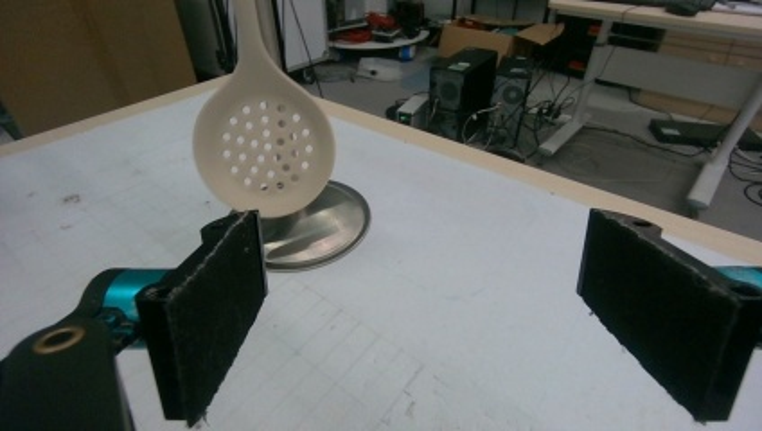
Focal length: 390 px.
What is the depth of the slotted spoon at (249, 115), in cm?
30.6
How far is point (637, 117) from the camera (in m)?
2.009
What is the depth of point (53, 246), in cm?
37.0
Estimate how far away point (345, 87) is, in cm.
247.9
